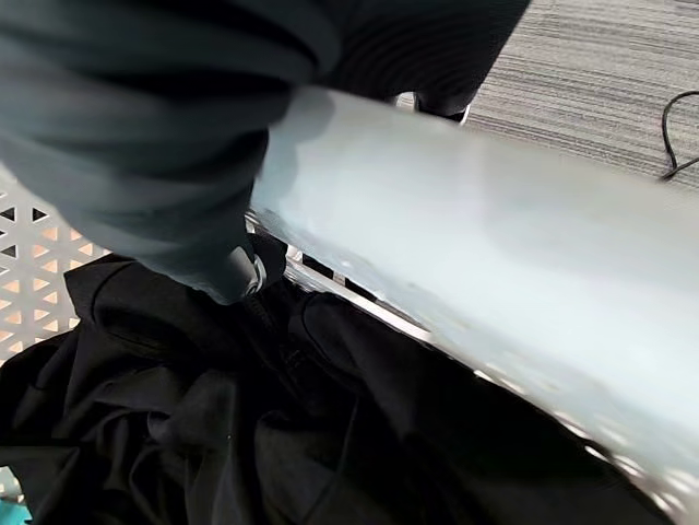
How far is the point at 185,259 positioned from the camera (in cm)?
8.5

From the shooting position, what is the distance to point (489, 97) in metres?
0.706

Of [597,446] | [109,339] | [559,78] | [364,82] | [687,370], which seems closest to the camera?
[687,370]

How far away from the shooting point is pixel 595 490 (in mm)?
104

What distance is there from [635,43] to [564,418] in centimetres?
89.0

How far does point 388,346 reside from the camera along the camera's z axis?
132 millimetres

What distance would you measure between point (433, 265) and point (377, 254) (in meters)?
0.013

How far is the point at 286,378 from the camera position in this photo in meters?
0.164

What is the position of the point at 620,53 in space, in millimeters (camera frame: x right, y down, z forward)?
(544, -427, 642)

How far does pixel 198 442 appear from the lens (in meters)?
0.158

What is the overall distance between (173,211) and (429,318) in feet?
0.206

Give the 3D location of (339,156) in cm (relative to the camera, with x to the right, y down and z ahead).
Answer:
(0.1, -2.6, 7.4)

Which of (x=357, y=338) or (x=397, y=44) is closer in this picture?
(x=397, y=44)

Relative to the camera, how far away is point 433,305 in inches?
3.08

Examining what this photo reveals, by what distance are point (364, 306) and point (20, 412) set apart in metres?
0.182

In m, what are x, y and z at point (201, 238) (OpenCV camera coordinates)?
(-0.031, -0.009, 0.080)

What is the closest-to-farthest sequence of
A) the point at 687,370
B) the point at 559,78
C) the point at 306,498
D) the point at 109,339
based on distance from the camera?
the point at 687,370
the point at 306,498
the point at 109,339
the point at 559,78

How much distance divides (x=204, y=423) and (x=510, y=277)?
146mm

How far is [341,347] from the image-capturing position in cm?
14.6

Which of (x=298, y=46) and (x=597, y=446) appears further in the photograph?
(x=597, y=446)

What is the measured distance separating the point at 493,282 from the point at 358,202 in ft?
0.101

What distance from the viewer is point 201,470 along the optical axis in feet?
0.514
